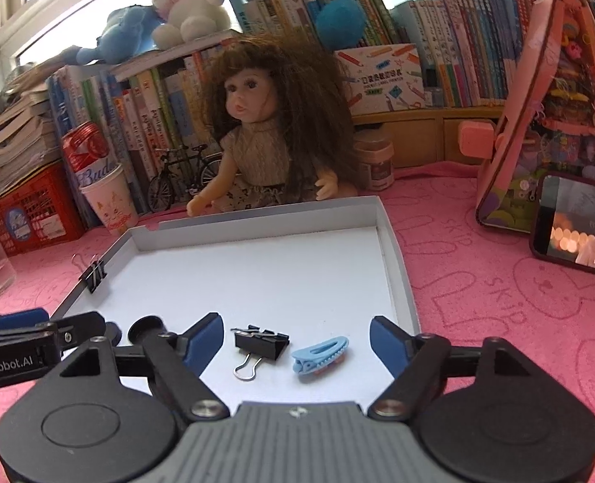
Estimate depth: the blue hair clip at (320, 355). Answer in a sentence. Along the camera's viewing axis, the blue hair clip at (320, 355) is 18.2 centimeters out.
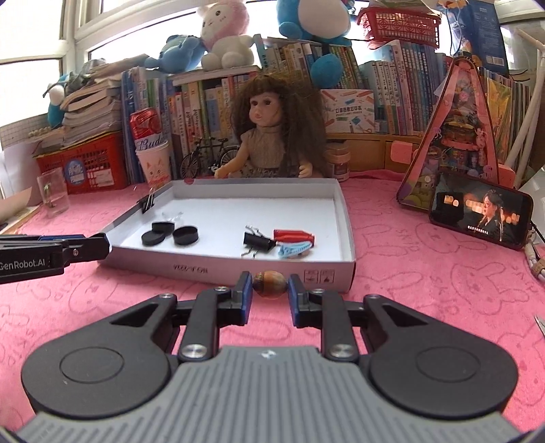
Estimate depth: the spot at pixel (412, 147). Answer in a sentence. Along the camera's viewing axis, the spot at pixel (412, 147) is 36.2 centimeters out.
